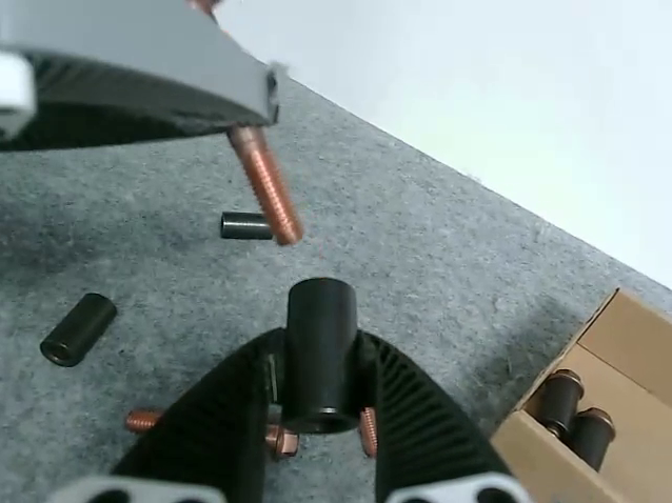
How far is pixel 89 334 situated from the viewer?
226mm

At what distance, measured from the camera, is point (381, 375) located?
111mm

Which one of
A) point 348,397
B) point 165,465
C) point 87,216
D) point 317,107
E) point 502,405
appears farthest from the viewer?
point 317,107

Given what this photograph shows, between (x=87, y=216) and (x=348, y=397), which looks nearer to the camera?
(x=348, y=397)

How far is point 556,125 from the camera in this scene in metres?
0.420

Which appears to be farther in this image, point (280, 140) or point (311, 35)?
point (311, 35)

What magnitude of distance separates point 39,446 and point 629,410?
308mm

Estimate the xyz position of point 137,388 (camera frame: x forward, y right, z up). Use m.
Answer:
(0.221, -0.091, -0.063)

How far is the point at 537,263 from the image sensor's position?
0.389 m

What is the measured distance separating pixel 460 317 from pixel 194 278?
17.2 cm

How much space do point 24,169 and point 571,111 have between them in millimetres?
428

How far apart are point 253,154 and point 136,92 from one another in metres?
0.038

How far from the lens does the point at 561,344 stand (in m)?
0.316

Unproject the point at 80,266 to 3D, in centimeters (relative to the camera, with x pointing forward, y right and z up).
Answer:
(27.0, -14.3, -0.9)

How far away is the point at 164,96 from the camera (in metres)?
0.089

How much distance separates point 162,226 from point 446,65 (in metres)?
0.313

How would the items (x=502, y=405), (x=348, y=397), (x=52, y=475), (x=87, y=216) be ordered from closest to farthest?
(x=348, y=397), (x=52, y=475), (x=502, y=405), (x=87, y=216)

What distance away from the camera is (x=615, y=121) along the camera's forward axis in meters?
0.391

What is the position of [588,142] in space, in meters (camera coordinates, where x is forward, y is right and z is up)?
(0.409, 0.220, 0.095)

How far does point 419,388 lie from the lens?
0.104 metres

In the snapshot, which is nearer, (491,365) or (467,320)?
(491,365)

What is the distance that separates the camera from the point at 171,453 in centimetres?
8.0

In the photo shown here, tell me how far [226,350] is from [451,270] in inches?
7.09
